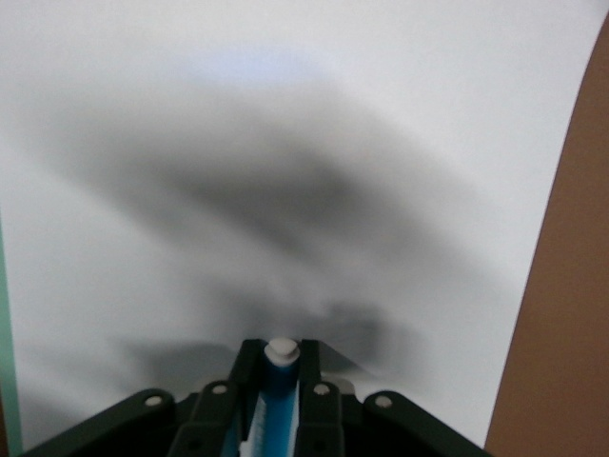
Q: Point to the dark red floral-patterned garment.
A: I don't see a dark red floral-patterned garment.
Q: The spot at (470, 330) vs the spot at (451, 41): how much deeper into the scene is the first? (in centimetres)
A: 2.9 centimeters behind.
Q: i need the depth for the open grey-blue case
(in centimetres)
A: I don't see an open grey-blue case.
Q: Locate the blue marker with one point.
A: (279, 400)
